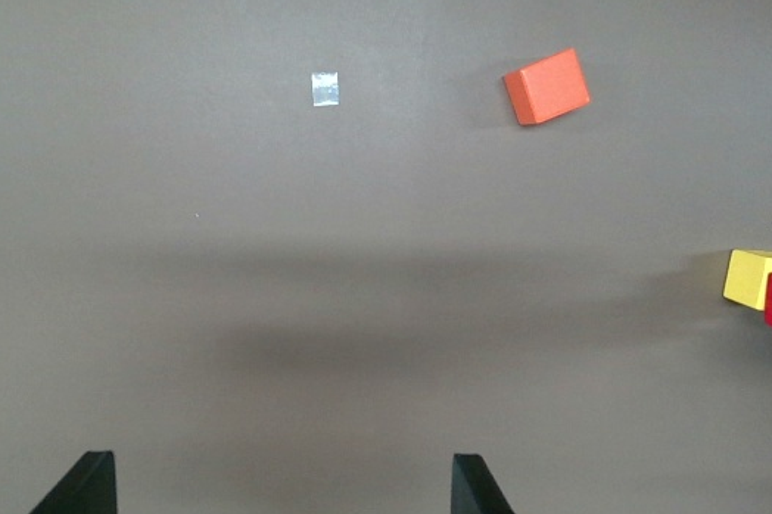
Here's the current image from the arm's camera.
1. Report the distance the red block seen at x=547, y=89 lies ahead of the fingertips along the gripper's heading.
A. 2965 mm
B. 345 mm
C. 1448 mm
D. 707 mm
B
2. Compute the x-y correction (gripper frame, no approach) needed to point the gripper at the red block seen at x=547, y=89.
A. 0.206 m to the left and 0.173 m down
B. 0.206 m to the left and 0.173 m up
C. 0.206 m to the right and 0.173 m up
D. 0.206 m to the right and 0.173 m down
C
